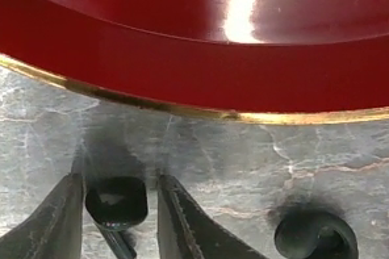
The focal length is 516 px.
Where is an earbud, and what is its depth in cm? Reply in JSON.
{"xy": [113, 204], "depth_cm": 14.7}
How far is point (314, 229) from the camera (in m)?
0.15
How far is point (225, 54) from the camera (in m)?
0.12
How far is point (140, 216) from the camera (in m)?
0.14
